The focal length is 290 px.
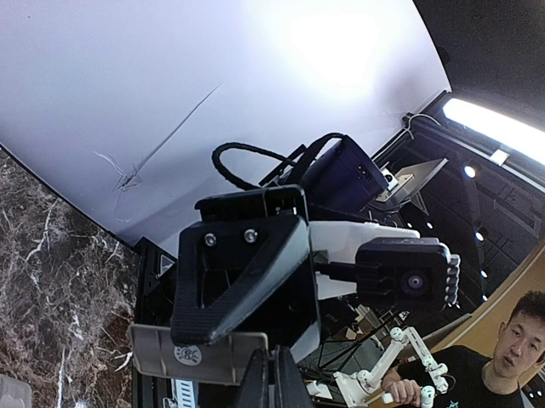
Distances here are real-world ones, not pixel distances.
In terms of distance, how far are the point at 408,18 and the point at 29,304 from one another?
98.7 cm

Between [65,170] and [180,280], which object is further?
[65,170]

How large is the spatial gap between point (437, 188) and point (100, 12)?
460.3 cm

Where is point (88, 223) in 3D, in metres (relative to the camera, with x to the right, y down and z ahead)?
(-0.379, 0.039, 0.548)

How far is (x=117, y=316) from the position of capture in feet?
1.46

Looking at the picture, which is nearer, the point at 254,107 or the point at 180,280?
the point at 180,280

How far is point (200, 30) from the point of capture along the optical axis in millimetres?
514

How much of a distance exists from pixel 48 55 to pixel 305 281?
2.173 feet

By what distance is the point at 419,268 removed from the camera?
0.420ft

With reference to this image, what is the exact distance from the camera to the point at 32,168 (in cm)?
53.3

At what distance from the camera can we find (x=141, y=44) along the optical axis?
49.7 centimetres

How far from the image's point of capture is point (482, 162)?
0.49 m

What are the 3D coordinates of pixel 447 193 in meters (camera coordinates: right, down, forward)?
(2.708, -0.176, 3.769)

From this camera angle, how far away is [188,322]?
90 mm

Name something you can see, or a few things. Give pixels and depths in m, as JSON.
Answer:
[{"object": "pale grey plate", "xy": [197, 352], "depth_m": 0.097}]

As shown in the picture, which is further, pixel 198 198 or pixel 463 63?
pixel 463 63

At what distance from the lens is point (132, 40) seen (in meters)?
0.49

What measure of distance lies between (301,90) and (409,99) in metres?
0.33
